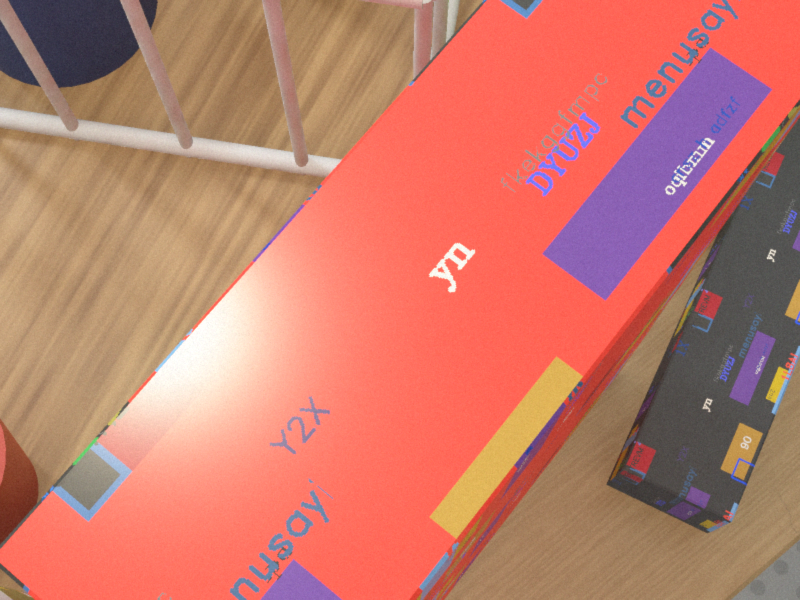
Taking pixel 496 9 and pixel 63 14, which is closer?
pixel 496 9

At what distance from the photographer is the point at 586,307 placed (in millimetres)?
217

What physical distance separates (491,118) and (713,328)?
0.913 ft

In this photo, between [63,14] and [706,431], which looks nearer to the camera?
[706,431]

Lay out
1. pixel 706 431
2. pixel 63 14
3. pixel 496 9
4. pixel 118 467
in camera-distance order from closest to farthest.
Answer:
1. pixel 118 467
2. pixel 496 9
3. pixel 706 431
4. pixel 63 14

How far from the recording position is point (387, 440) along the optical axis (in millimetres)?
210

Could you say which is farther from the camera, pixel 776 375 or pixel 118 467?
pixel 776 375

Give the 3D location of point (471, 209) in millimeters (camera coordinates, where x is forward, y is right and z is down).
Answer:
(222, 13, -16)

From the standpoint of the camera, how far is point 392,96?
0.55 m

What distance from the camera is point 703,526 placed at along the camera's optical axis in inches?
19.20

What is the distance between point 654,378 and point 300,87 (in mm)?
204

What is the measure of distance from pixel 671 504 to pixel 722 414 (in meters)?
0.04

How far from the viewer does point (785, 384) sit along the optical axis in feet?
1.55

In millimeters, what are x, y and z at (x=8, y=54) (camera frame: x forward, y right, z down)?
(530, -169, -106)

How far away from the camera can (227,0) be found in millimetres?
569

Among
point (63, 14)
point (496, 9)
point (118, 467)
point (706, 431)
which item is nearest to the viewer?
point (118, 467)

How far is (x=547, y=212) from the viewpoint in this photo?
22.2 cm

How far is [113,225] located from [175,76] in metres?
0.08

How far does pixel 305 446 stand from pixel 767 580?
4.082 feet

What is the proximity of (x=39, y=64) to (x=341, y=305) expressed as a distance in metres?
0.31

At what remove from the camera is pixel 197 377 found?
21.3 cm

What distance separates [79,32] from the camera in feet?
1.70

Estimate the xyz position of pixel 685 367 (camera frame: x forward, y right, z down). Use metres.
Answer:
(0.476, 0.111, 0.026)
